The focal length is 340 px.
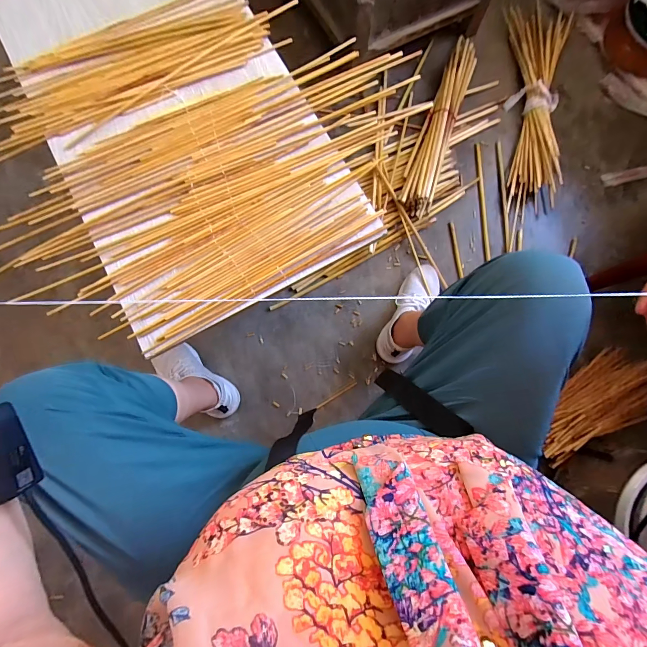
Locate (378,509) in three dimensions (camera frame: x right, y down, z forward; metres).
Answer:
(0.034, 0.114, 0.206)

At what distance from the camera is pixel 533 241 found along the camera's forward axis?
97.0 centimetres

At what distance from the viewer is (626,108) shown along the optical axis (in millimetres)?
1043

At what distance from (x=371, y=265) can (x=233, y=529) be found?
0.770m

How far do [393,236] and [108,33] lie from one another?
2.418 ft

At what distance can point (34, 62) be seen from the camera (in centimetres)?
63.8

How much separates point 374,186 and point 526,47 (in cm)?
68.0

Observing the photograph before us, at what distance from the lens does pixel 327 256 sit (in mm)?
571

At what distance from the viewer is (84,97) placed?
622 mm

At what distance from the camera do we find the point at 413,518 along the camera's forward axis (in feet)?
0.664

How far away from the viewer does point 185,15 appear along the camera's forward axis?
0.665 meters

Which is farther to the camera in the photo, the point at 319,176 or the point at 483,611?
the point at 319,176

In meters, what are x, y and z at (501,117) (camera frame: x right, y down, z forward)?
(0.540, -0.627, 1.023)

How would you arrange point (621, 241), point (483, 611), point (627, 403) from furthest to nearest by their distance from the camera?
1. point (621, 241)
2. point (627, 403)
3. point (483, 611)

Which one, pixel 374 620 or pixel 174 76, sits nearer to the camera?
pixel 374 620

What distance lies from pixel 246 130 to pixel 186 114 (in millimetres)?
118

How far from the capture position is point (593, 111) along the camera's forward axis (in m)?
1.020

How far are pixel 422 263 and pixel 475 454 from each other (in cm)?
71.1

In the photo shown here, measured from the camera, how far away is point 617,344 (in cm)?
78.8

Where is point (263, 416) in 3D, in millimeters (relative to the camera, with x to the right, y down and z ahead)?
(-150, 230, 834)

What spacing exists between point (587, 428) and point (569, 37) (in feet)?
3.927

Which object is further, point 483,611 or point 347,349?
point 347,349

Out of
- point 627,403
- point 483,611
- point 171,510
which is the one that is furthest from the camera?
point 627,403
